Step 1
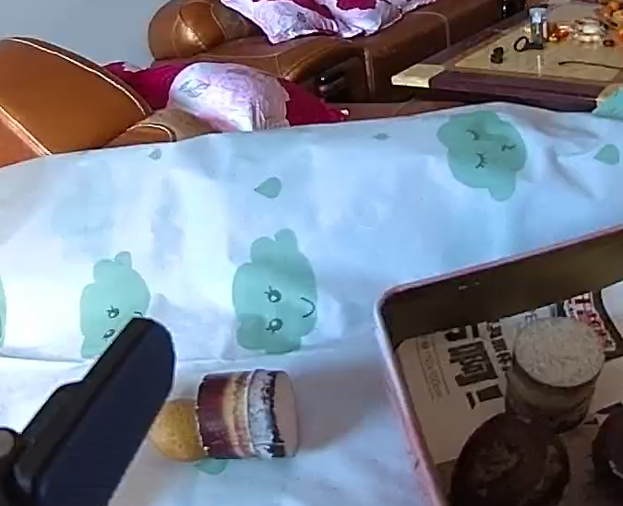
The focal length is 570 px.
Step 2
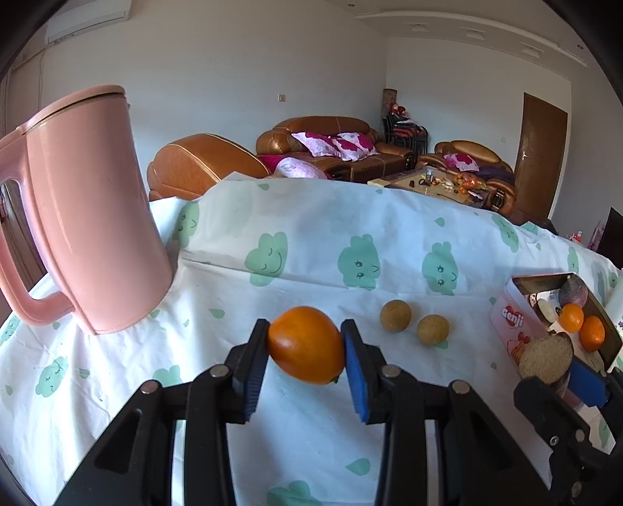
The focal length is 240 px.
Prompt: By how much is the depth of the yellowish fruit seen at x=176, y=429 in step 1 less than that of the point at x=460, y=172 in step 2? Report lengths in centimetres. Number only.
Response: 229.1

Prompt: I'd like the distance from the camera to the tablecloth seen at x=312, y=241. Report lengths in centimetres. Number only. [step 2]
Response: 24.7

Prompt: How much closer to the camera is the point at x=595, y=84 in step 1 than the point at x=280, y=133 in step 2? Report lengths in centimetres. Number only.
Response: 86.0

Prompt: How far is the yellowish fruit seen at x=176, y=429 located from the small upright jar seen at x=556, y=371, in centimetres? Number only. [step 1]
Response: 13.8

